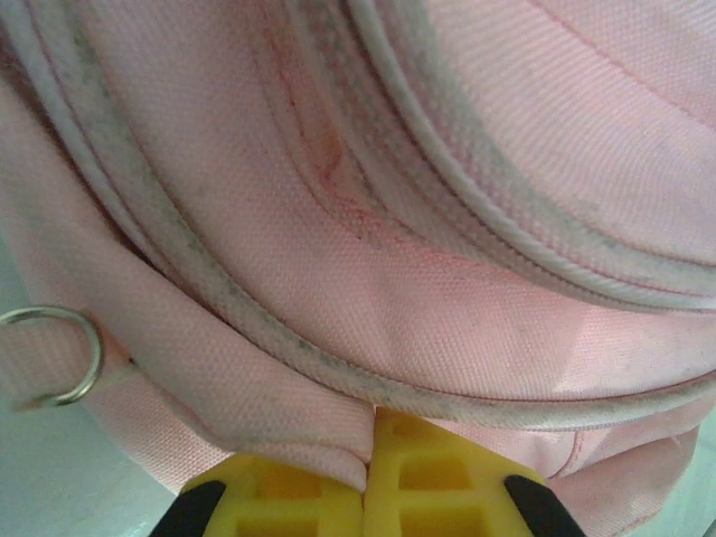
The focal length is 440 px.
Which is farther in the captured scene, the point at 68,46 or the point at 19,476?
the point at 19,476

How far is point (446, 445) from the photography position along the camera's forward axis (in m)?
0.073

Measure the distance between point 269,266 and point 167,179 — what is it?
0.023 m

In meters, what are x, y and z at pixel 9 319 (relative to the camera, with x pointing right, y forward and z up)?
(-0.069, 0.087, -0.011)

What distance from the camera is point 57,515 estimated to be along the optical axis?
3.99 inches

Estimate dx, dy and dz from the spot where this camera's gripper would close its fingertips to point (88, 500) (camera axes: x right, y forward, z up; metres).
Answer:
(-0.067, 0.012, -0.022)

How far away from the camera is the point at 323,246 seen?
8.6cm

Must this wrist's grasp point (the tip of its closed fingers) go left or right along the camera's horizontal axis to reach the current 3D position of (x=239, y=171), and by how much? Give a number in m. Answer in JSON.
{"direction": "left", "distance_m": 0.023}

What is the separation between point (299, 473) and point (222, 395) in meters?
0.020

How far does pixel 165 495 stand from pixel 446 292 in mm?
93

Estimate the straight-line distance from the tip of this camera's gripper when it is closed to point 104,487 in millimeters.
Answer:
69

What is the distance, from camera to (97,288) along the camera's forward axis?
7.9 centimetres

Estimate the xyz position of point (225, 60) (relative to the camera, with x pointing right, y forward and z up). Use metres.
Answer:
(-0.023, 0.077, 0.036)

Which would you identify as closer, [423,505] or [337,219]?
[423,505]

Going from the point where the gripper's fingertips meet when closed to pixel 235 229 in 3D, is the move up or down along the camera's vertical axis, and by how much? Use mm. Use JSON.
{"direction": "up", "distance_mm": 41}

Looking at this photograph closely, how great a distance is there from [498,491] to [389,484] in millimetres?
15

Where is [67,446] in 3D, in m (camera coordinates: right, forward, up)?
(-0.069, 0.103, -0.043)

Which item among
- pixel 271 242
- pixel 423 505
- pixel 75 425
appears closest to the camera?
pixel 423 505

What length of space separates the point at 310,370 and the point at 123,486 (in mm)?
68

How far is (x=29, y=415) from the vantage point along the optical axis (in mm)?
97

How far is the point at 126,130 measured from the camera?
0.245 ft

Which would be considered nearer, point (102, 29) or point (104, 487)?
point (102, 29)

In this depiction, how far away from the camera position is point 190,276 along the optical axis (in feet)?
0.264

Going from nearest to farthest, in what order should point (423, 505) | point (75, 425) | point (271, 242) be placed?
point (423, 505) → point (271, 242) → point (75, 425)

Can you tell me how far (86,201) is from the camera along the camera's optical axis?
8.0cm

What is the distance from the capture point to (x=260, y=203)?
8.2 centimetres
